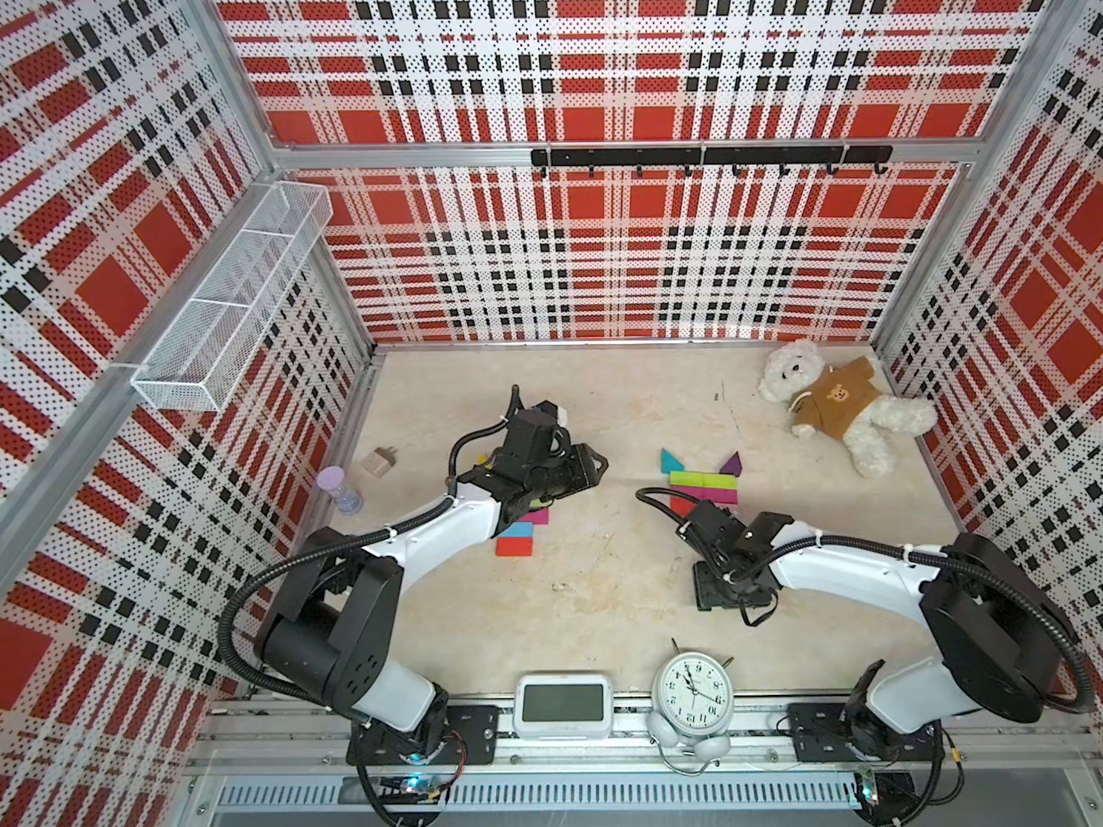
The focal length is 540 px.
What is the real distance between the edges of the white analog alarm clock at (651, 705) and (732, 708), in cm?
10.9
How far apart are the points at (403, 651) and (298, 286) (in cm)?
68.6
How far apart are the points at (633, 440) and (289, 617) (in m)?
0.710
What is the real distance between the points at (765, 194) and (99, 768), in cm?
123.7
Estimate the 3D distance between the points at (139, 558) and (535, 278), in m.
0.789
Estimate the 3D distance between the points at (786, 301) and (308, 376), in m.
1.012
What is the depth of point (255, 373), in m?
0.898
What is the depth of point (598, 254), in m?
1.111
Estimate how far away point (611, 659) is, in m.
0.817
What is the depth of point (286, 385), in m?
0.980
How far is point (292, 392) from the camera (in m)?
1.002
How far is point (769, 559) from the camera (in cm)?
60.1
